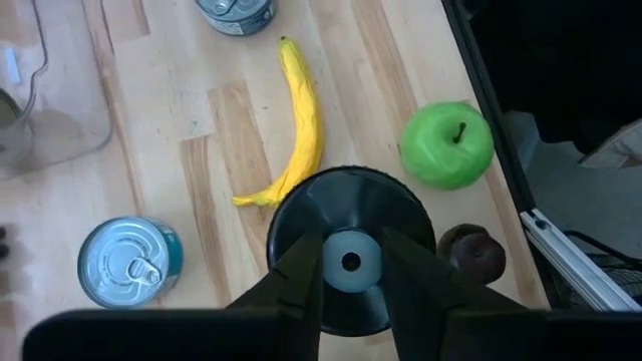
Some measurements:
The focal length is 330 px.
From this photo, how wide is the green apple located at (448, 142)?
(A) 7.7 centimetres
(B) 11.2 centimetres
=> (A)
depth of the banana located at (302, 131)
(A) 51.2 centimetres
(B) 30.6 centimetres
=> (B)
